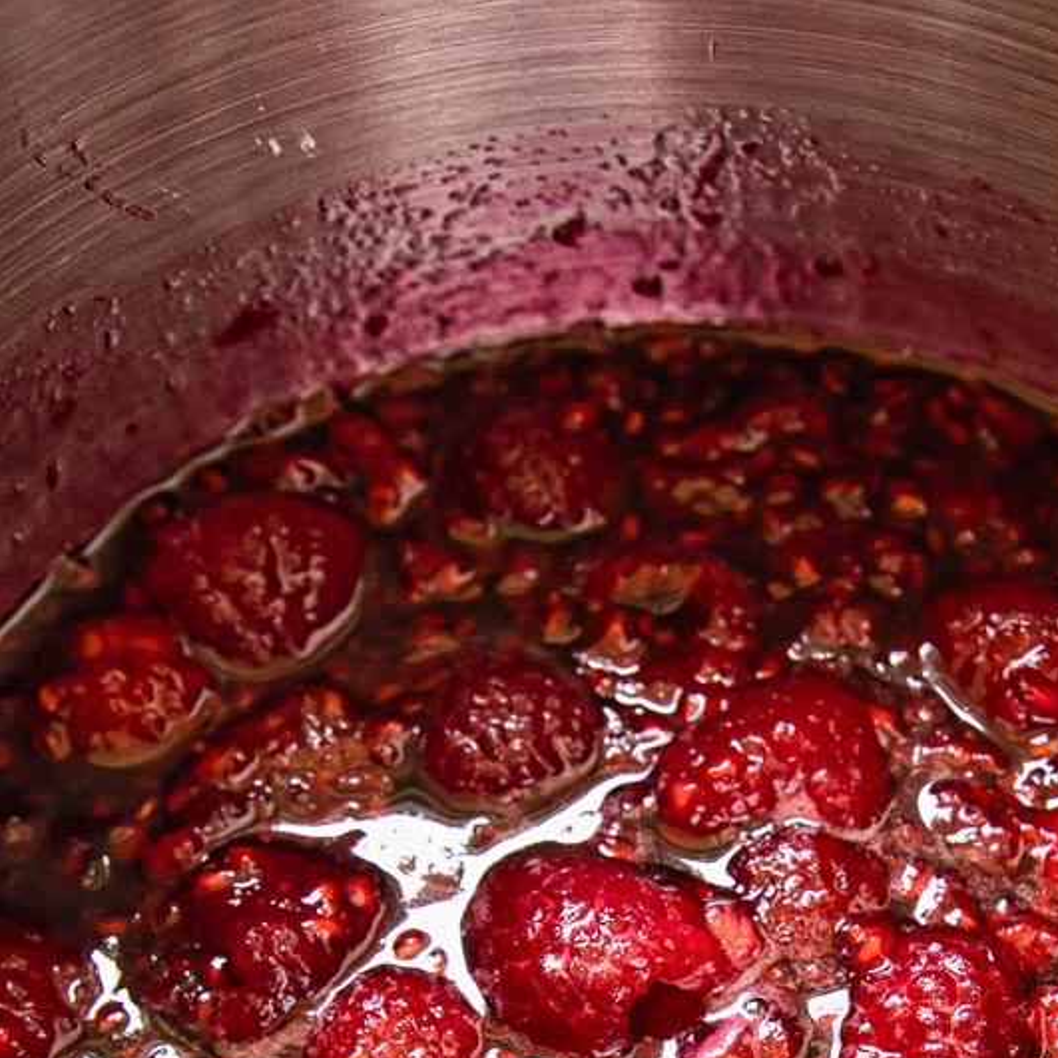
Do you know how wide the whole raspberry located at (590, 951) is?
Answer:
1.7 centimeters
